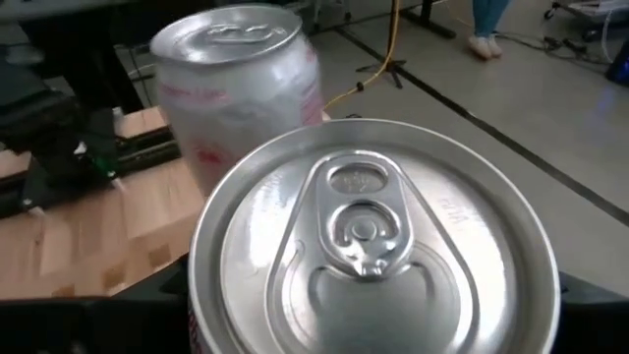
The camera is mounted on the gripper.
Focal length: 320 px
The distance between the lens and the silver can seen at 371,251 is 63 millimetres.
